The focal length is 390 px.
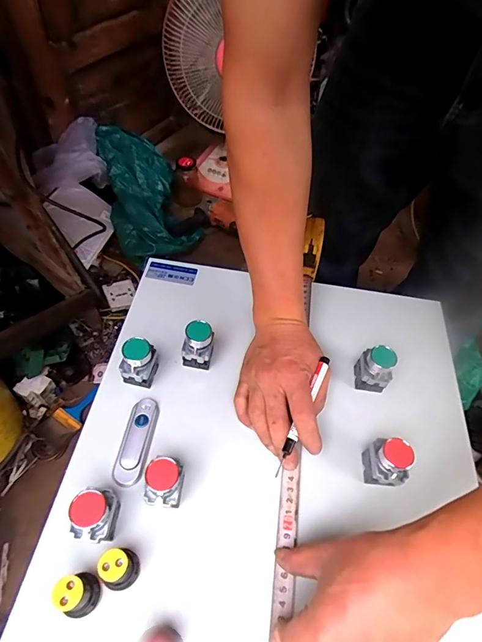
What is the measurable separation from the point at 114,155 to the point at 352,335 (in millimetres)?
1018

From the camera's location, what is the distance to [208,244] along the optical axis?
1.248 m

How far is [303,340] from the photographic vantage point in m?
0.408

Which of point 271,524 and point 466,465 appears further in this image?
point 466,465

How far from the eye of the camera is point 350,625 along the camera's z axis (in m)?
0.248

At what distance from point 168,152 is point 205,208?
1.547ft

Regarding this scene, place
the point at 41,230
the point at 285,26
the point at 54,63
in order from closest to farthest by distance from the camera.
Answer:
1. the point at 285,26
2. the point at 41,230
3. the point at 54,63

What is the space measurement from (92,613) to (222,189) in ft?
4.103

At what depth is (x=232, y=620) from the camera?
12.51 inches

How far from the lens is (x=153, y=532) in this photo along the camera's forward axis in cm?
34.7

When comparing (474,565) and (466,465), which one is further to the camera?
(466,465)

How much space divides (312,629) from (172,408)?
9.10 inches

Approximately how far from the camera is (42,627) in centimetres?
29.8

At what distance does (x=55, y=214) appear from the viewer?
1.140 meters

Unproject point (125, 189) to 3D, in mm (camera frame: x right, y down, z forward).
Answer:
(-348, -393, 1175)

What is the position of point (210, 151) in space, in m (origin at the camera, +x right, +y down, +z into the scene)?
(-0.114, -0.625, 1.449)

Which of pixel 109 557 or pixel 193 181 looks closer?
pixel 109 557

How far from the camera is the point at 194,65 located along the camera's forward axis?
106.3 centimetres

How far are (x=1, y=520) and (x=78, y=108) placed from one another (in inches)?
43.74

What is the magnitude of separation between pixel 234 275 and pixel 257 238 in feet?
0.414

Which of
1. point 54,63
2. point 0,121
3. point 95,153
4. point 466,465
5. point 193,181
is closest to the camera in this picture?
point 466,465

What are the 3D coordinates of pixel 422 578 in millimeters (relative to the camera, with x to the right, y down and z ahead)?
(114, 161, 245)

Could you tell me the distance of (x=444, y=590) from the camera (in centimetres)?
24.2
